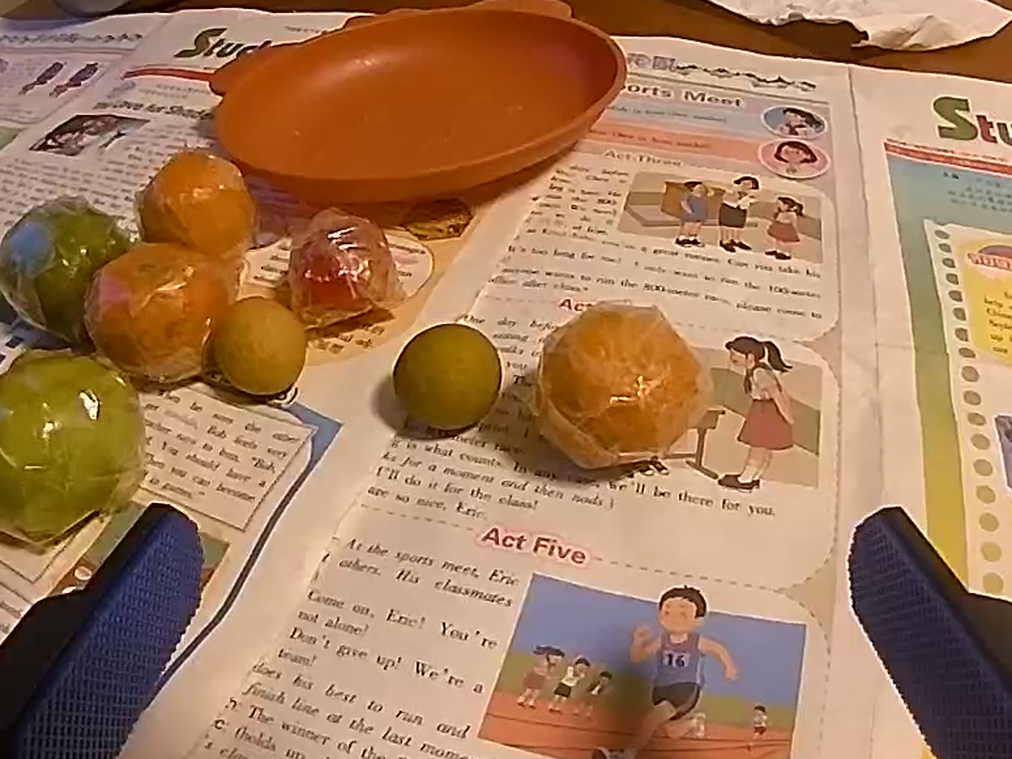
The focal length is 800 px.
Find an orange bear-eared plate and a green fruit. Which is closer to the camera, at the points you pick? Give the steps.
Orange bear-eared plate: at (466, 96), depth ≈ 32.6 cm
Green fruit: at (444, 379), depth ≈ 19.2 cm
Depths: 19.2 < 32.6
Answer: green fruit
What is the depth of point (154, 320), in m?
0.202
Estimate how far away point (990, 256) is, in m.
0.243
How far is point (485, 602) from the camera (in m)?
0.165
